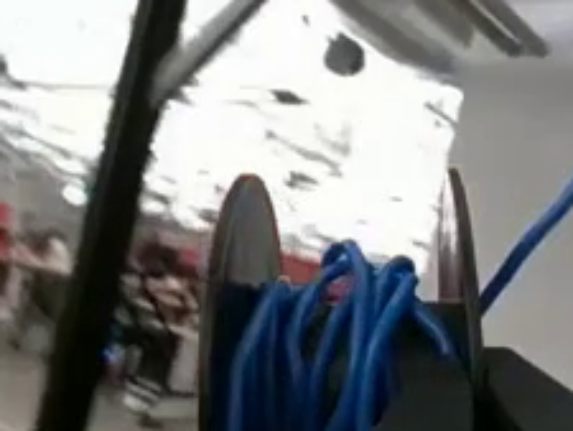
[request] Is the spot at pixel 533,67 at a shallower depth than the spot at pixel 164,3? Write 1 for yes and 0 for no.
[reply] 0
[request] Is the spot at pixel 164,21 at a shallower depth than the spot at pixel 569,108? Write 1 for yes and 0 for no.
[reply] 1
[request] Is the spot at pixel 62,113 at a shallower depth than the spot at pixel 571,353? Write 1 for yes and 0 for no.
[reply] 0
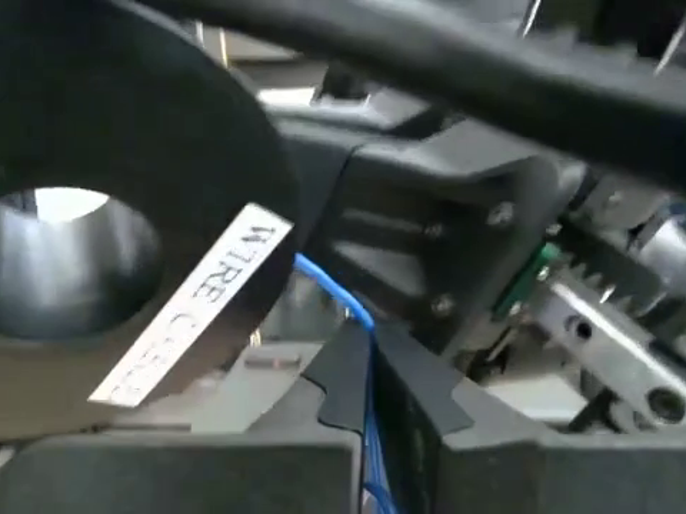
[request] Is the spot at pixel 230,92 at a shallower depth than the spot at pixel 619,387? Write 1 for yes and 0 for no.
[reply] 1
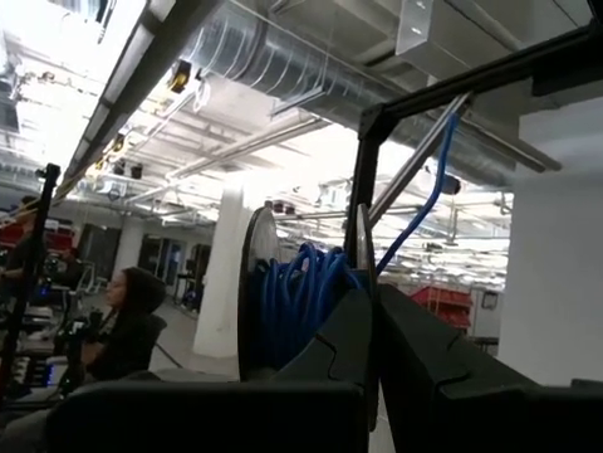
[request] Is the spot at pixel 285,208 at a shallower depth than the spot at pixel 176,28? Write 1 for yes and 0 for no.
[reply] 0
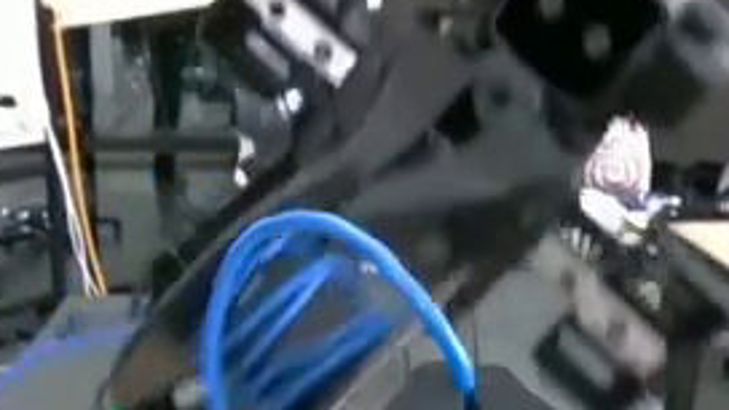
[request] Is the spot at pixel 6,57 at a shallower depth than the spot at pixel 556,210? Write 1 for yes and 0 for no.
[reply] 0
